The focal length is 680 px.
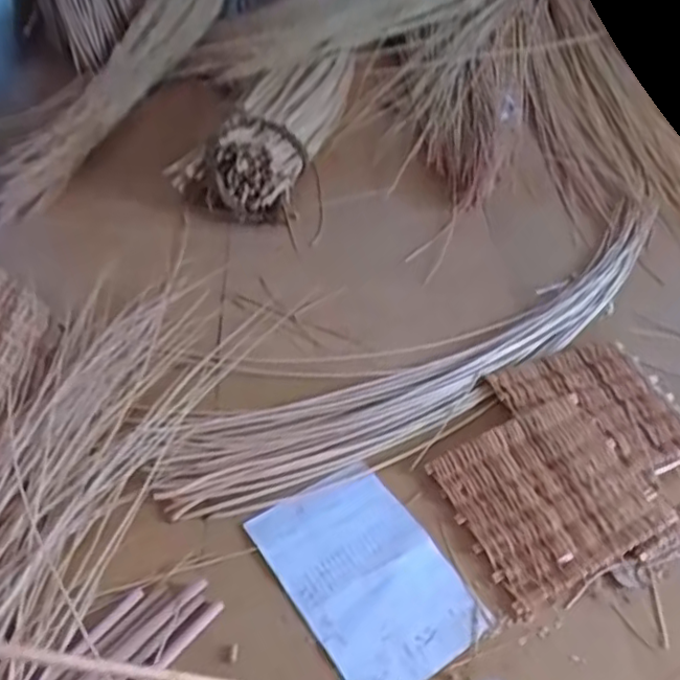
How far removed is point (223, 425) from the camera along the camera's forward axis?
108.0 cm

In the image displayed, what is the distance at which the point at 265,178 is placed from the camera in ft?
4.637

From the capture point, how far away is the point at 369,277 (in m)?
1.385

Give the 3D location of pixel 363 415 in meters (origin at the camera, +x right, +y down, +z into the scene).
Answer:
(0.039, 0.125, 1.126)

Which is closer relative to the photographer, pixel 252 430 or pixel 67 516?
pixel 67 516

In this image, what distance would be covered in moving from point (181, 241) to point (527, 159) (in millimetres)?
891

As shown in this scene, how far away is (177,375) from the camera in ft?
3.615

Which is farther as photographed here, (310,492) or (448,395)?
(448,395)

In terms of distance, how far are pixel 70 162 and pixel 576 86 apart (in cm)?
141.9

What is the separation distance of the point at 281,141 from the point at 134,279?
0.467 metres

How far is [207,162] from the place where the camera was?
1.385 meters

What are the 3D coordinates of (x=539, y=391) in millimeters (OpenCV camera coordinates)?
(345, 90, 1183)

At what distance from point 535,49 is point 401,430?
4.997ft

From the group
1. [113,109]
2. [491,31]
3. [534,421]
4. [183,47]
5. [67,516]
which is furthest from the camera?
[491,31]

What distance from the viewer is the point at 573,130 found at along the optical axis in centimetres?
182.5

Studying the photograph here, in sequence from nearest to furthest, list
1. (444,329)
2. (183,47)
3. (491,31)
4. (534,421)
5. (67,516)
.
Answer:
(67,516) < (534,421) < (444,329) < (183,47) < (491,31)

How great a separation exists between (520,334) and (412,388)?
10.22 inches

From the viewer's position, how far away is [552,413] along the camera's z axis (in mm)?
1148

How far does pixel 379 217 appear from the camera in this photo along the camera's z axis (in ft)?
4.923

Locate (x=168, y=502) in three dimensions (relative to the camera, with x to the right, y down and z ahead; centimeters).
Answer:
(-24.3, 23.1, 97.2)

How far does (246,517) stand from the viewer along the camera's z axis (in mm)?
989

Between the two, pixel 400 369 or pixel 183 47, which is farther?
pixel 183 47

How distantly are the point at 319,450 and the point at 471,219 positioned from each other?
69.6cm
